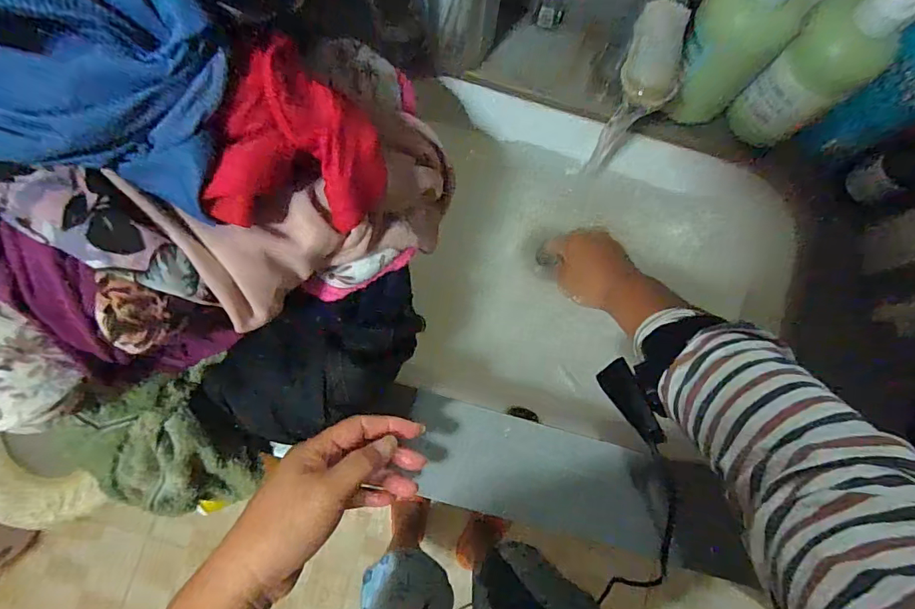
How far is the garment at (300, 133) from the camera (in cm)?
26.4
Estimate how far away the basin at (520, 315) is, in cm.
51.0
